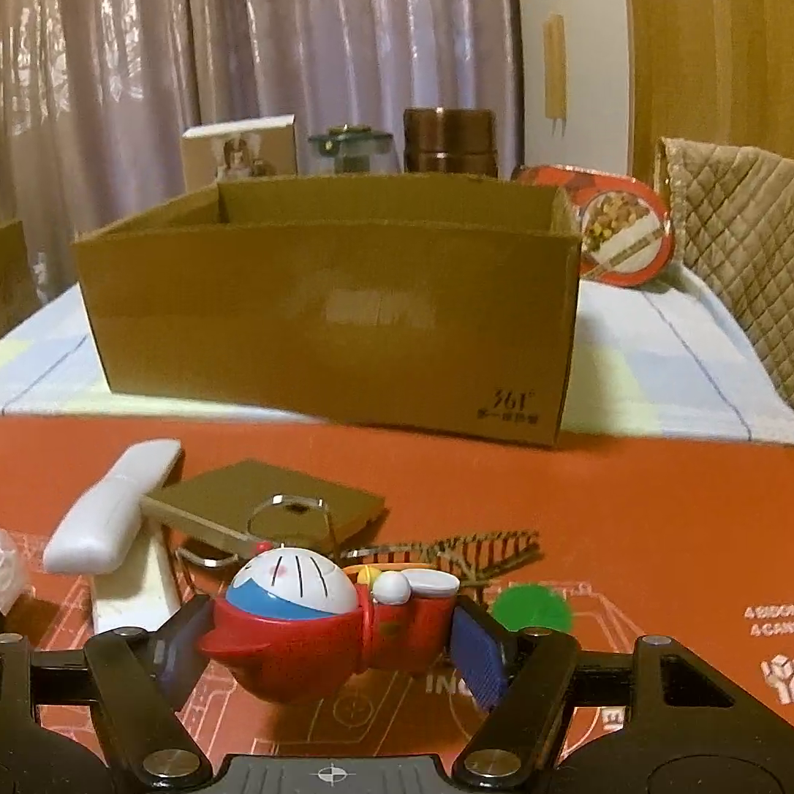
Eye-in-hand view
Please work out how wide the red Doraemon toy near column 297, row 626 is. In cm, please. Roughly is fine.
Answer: 3 cm
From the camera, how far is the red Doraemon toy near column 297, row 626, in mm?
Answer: 117 mm
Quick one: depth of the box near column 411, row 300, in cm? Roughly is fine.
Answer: 28 cm
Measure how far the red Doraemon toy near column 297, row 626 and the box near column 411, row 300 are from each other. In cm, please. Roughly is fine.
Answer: 22 cm
